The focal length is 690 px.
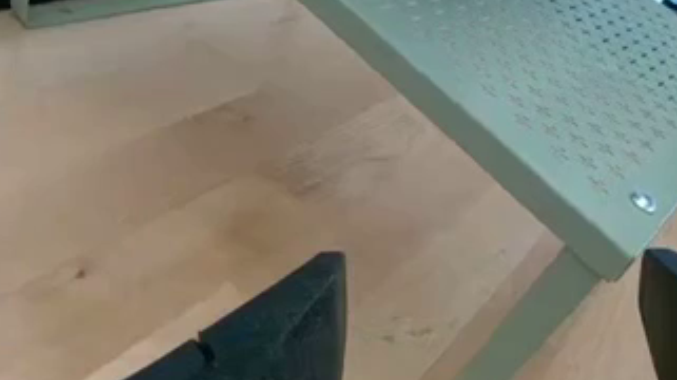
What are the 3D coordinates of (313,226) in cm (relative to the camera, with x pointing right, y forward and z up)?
(-1.2, 36.6, -1.9)

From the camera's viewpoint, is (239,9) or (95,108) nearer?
(95,108)

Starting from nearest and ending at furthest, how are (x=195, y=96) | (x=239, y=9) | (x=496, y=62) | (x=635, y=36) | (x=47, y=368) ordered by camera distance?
(x=496, y=62) → (x=47, y=368) → (x=635, y=36) → (x=195, y=96) → (x=239, y=9)

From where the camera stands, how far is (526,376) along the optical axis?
34.6cm

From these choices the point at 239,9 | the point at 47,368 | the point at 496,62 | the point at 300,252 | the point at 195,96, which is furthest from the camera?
the point at 239,9

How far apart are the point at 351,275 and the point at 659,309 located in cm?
26.3

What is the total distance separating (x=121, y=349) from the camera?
0.939 ft

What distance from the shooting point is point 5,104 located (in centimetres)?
35.2

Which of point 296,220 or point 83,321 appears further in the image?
point 296,220

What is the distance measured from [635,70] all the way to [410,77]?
0.123 m

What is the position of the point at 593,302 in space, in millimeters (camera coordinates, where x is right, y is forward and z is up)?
(156, 403, -69)

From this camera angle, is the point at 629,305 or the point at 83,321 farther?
the point at 629,305

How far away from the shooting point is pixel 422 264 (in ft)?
1.231

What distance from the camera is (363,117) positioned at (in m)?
0.448

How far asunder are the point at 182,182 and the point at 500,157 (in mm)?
198

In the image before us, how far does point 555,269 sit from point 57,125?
0.848 ft

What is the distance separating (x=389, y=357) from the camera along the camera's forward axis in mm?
326

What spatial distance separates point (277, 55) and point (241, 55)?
0.025 meters

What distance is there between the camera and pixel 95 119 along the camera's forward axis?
1.200ft

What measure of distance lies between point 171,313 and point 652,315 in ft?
0.789

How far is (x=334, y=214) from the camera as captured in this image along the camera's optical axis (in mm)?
378

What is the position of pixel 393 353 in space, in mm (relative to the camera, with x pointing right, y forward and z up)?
(27, 329, -77)

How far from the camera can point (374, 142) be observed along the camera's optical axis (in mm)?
434
